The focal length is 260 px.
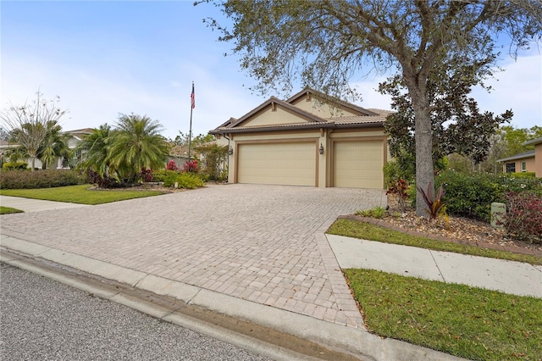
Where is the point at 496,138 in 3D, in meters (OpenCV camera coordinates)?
(27.48, -5.10, 31.95)

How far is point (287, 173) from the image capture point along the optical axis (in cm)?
1661

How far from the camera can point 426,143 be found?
6602 mm

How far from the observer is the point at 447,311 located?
263cm

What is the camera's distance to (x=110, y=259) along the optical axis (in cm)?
412

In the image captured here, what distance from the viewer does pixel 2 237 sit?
17.5 feet

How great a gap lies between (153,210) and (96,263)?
13.8 ft

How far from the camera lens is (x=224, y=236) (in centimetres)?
532

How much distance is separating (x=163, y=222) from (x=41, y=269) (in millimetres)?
2711

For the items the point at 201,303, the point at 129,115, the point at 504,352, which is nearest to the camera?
the point at 504,352

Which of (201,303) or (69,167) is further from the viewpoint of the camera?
(69,167)

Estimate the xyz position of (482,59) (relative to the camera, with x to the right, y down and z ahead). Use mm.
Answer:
(5659, -3232, 7027)

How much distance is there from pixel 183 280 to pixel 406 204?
7.47 meters

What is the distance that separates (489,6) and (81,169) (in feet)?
59.3

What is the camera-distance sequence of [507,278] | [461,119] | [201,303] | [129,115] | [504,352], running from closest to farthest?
[504,352]
[201,303]
[507,278]
[461,119]
[129,115]

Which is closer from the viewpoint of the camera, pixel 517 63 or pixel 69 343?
pixel 69 343

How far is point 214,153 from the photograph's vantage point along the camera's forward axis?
18906 millimetres

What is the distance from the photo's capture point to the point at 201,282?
334 cm

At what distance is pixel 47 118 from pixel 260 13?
2363 centimetres

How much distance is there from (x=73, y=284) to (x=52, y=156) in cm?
2562

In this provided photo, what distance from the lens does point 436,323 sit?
244 centimetres

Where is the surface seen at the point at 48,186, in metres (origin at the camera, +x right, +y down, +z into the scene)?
(-13.14, 0.38, 15.52)
